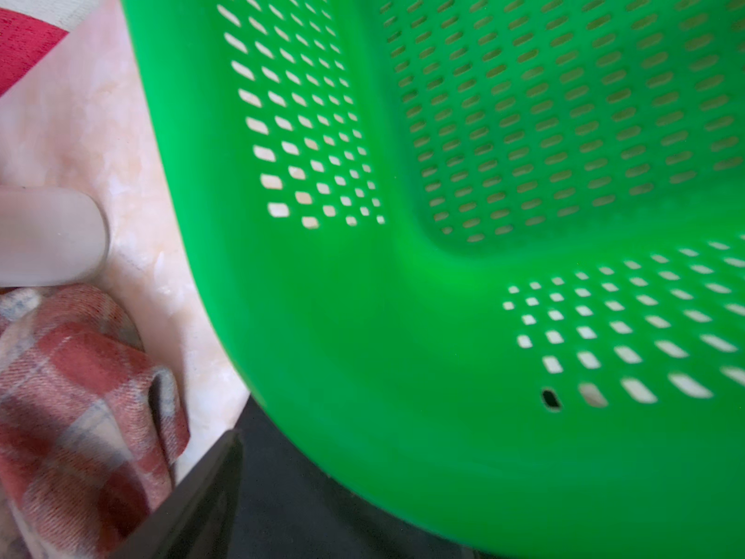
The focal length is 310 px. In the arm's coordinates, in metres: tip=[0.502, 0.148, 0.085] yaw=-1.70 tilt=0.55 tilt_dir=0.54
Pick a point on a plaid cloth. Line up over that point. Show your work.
Plaid cloth: pixel (38, 418)
Spot straight below the gripper: (388, 373)
Error right in the picture ≈ -0.207 m
Error up in the picture ≈ -0.039 m
Picture right, in the arm's axes = (cos(yaw), sin(yaw)) = (cos(-1.70), sin(-1.70)) = (-0.129, -0.992)
Picture up, in the arm's axes = (-sin(yaw), cos(yaw)) = (0.992, -0.129)
Move = error right × picture right + error up × picture up = -0.207 × (-0.129, -0.992) + (-0.039) × (0.992, -0.129) = (-0.012, 0.210) m
Target = tip + move = (0.502, 0.148) + (-0.012, 0.210) = (0.490, 0.358) m
Distance to move = √((-0.012)² + 0.210²) = 0.210 m
Lined up before moving (within 0.02 m)? 0.210 ≥ 0.02, so no
